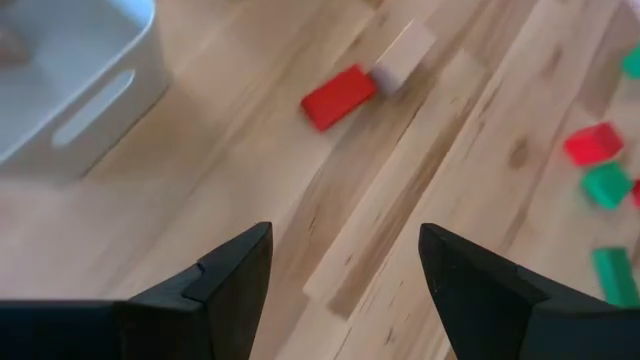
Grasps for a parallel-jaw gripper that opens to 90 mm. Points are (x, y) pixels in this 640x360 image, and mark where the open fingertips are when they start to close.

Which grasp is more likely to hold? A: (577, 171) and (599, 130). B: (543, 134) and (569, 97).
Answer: A

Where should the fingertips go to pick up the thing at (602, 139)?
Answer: [[568, 122], [598, 173]]

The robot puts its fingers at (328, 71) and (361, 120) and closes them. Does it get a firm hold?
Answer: Yes

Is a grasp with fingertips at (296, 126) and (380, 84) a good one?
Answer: No

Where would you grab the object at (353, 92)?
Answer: [[318, 76], [356, 124]]

